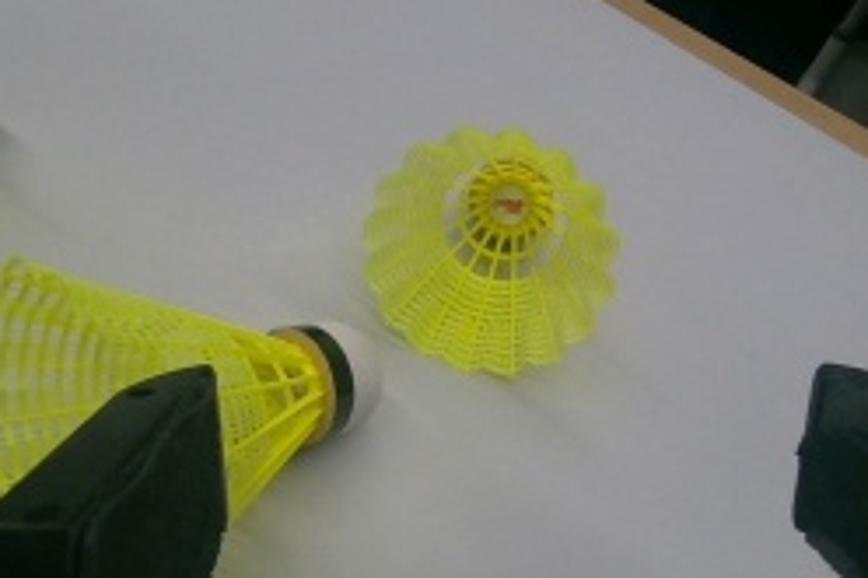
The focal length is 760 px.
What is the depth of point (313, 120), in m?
0.269
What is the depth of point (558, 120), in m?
0.319
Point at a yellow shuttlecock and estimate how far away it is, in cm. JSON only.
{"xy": [491, 243], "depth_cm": 23.8}
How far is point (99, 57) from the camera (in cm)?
25.9
